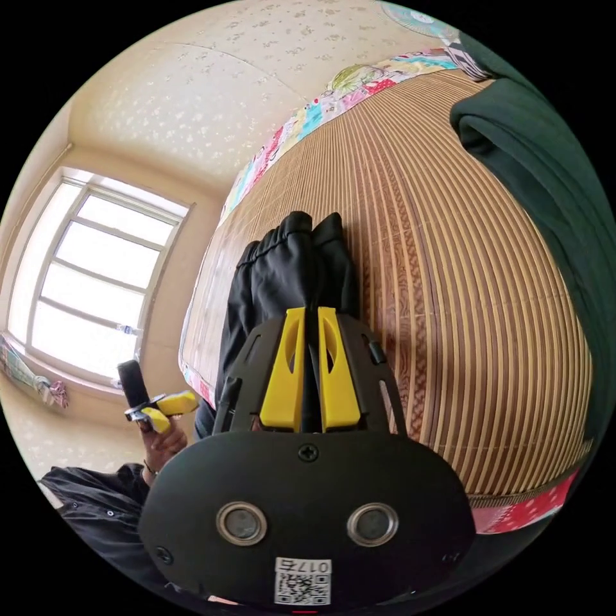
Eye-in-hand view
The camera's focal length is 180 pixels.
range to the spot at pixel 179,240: 130.0 cm
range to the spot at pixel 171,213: 133.8 cm
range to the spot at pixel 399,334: 13.4 cm
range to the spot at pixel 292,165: 42.4 cm
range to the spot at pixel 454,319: 10.4 cm
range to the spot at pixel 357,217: 20.3 cm
